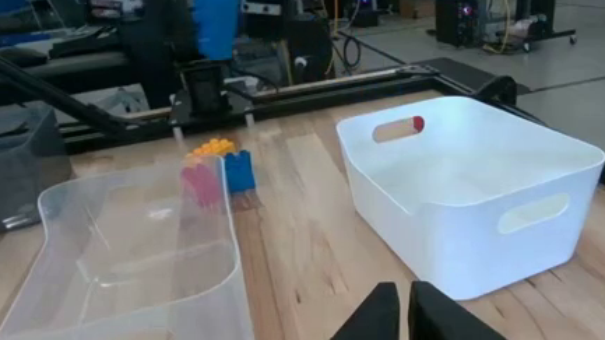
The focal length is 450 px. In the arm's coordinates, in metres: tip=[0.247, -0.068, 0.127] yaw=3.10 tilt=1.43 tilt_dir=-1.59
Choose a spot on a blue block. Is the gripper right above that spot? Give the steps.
Blue block: at (238, 161)
Going straight down, the gripper lands: below the picture
Gap right in the picture ≈ -0.159 m
Gap up in the picture ≈ 0.391 m
Picture right, in the arm's axes = (cos(yaw), sin(yaw)) = (cos(3.10), sin(3.10)) = (-0.999, 0.042)
Picture up, in the arm's axes = (-sin(yaw), cos(yaw)) = (-0.042, -0.999)
Move = gap right · picture right + gap up · picture up = -0.159 · (-0.999, 0.042) + 0.391 · (-0.042, -0.999) = (0.142, -0.397) m
Target = tip + move = (0.247, -0.068) + (0.142, -0.397) = (0.389, -0.465) m
Distance to move = √(0.142² + (-0.397)²) = 0.422 m
Lined up (within 0.02 m)? 0.422 ≥ 0.02, so no
